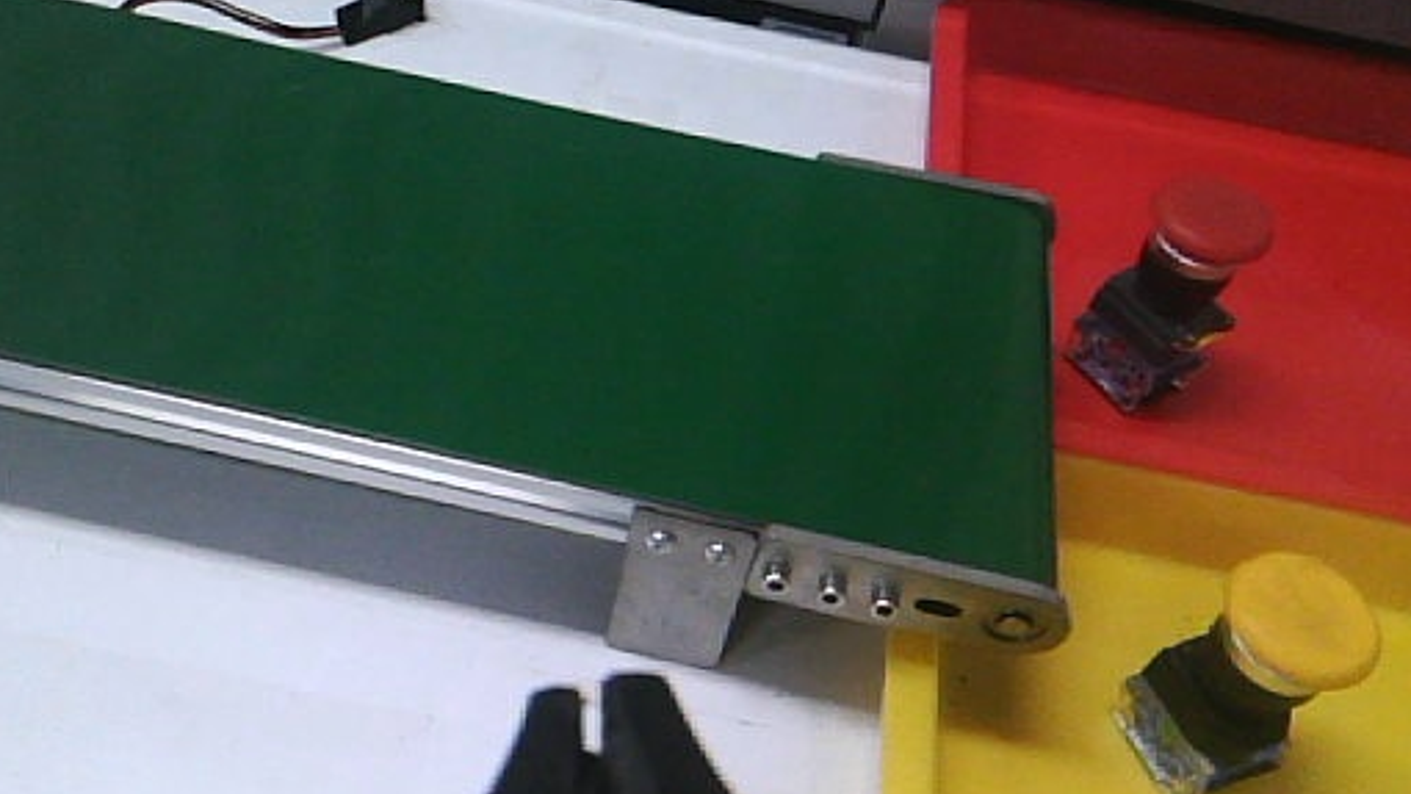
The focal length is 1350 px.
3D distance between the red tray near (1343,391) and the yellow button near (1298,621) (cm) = 18.5
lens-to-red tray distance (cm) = 48.7
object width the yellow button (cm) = 3.5
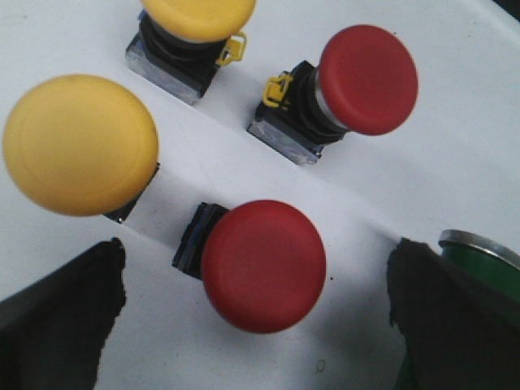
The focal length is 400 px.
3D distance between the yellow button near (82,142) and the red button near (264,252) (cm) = 6.0
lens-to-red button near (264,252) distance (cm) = 12.1
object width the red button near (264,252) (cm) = 3.8
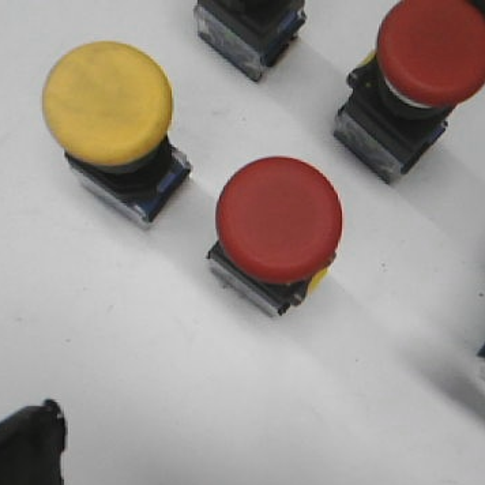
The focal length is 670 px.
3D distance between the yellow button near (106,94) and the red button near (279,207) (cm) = 6.2
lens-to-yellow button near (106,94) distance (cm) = 20.1
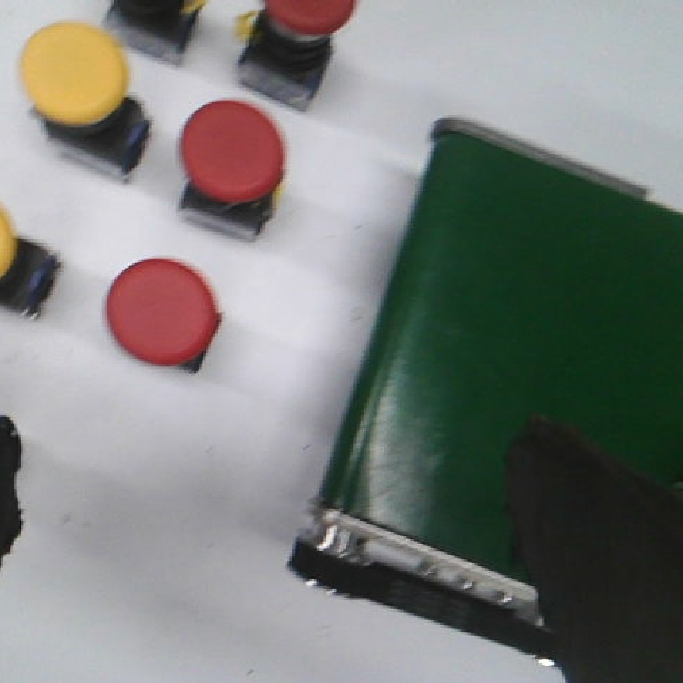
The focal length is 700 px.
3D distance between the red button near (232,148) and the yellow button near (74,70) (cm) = 6.1
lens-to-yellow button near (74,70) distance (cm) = 24.7
